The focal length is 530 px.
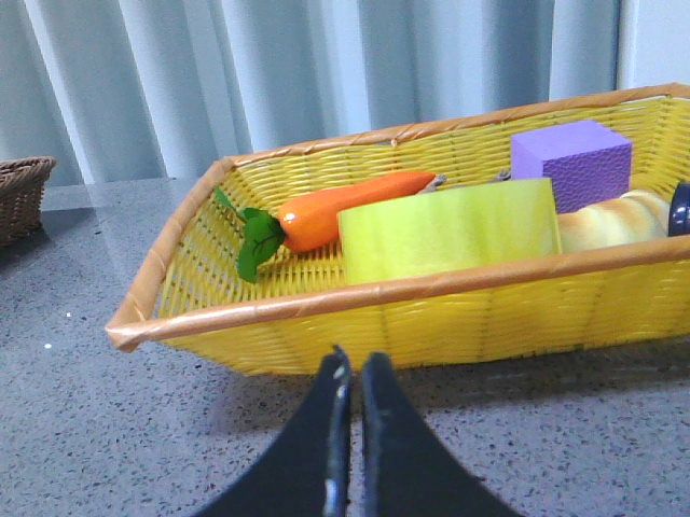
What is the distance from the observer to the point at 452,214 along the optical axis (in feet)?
0.730

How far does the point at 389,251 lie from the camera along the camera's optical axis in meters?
0.231

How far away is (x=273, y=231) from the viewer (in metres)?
0.378

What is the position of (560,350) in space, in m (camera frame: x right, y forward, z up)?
(0.100, 0.253, -0.049)

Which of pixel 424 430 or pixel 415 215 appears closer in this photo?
pixel 424 430

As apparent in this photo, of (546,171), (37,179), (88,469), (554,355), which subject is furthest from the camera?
(37,179)

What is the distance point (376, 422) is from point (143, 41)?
0.700 metres

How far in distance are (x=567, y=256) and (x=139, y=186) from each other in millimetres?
620

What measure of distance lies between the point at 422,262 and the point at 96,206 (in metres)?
0.533

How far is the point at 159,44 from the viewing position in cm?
66.7

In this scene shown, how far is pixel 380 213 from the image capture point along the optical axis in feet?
0.776

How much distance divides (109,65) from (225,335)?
24.05 inches

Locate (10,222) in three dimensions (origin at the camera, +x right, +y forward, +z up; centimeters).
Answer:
(-33.5, 52.6, 2.5)

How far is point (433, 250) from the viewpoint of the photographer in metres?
0.222

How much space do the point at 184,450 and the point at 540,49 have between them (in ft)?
1.866

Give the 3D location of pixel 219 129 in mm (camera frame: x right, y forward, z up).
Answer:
(-177, 723, 161)

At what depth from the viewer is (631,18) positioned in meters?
0.537

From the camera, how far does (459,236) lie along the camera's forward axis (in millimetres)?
221

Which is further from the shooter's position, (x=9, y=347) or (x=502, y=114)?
(x=502, y=114)

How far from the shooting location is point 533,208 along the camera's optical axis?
0.752ft

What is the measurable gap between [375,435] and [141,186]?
68.7 cm

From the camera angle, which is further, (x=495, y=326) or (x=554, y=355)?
(x=554, y=355)

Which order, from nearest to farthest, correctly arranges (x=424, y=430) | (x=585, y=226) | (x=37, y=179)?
(x=424, y=430) < (x=585, y=226) < (x=37, y=179)
